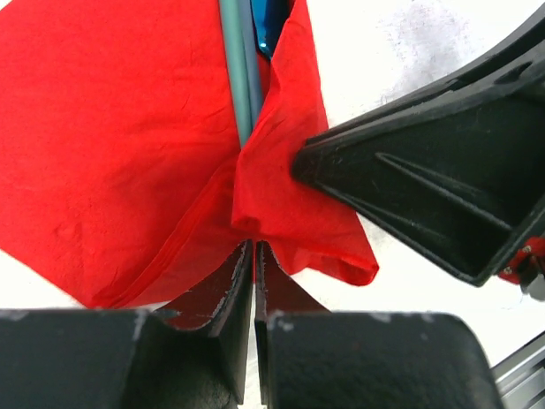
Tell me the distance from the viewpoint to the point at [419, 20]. 21.0 cm
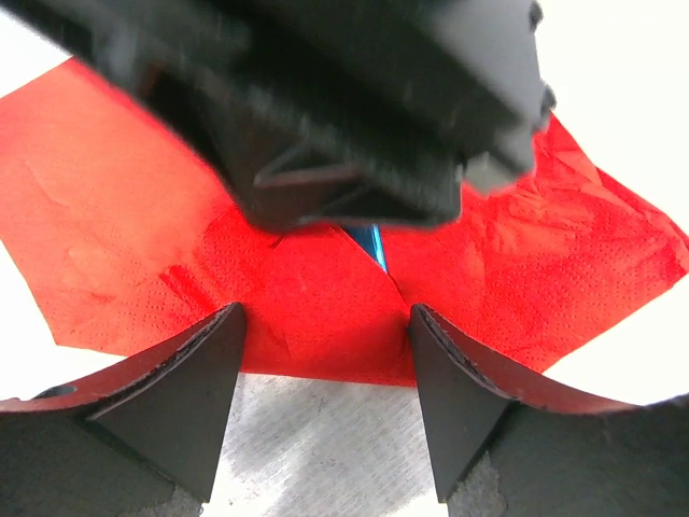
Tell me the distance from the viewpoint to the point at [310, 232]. 15.5 cm
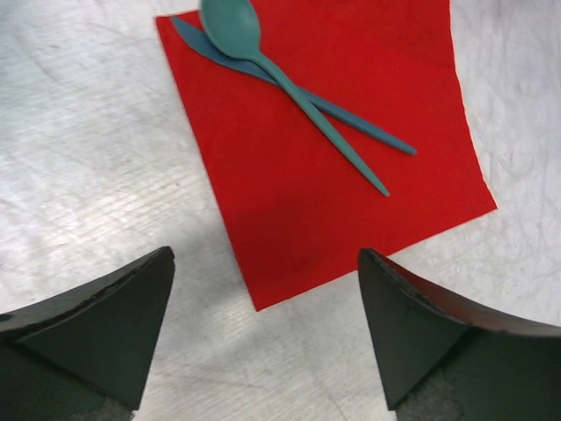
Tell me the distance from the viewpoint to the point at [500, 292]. 27.8 cm
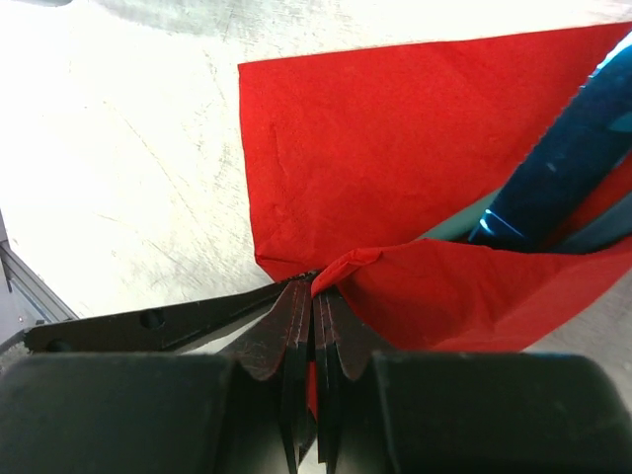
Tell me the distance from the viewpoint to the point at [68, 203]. 36.7 cm
